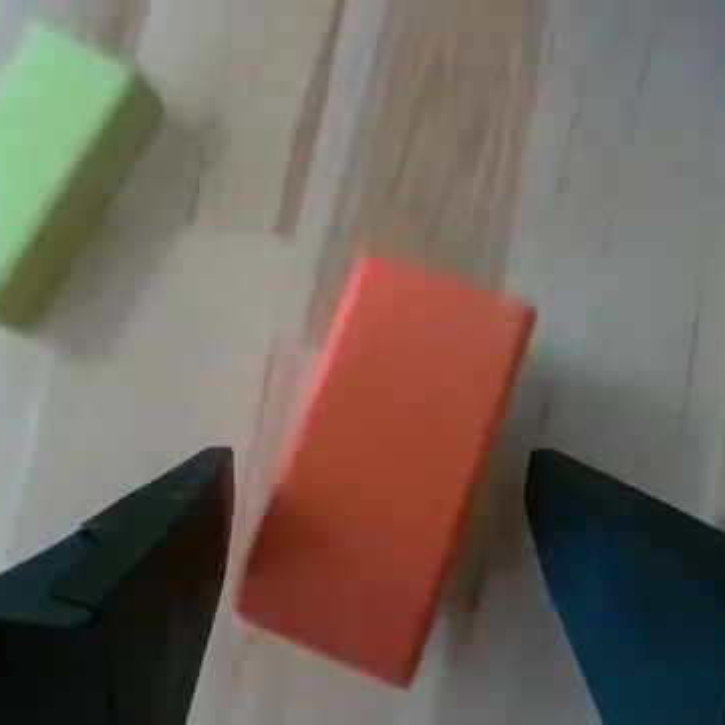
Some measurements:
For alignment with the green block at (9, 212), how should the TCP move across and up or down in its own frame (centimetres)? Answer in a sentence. The gripper should go 7.5 cm left and 4.0 cm up.
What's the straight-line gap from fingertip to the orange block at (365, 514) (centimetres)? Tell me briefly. roughly 1.8 cm
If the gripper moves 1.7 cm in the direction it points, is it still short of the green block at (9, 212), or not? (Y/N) Y
